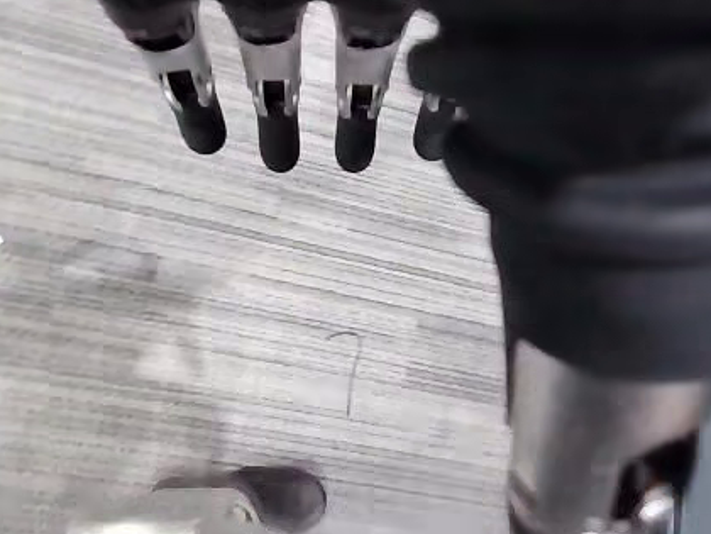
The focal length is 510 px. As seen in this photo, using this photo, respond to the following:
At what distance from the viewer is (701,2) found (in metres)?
0.046

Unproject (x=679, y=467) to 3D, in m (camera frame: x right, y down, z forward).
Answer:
(0.048, 0.030, 0.077)

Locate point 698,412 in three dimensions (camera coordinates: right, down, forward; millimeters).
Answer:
(47, 20, 71)

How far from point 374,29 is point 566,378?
0.088m

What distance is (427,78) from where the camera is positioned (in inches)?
2.63

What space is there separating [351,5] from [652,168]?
6.2 centimetres

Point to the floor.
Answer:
(34, 289)

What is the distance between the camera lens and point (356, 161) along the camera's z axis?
7.71 inches

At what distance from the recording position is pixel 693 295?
6.0cm

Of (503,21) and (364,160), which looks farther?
(364,160)

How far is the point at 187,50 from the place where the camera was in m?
0.128

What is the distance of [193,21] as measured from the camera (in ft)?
0.397

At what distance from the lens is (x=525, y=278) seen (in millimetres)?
67

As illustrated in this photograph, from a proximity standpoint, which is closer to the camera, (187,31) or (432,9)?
(432,9)

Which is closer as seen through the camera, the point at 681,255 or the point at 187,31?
the point at 681,255

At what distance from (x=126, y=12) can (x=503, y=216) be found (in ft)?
0.268

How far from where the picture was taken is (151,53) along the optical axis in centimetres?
12.7

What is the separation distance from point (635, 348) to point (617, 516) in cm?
3.3
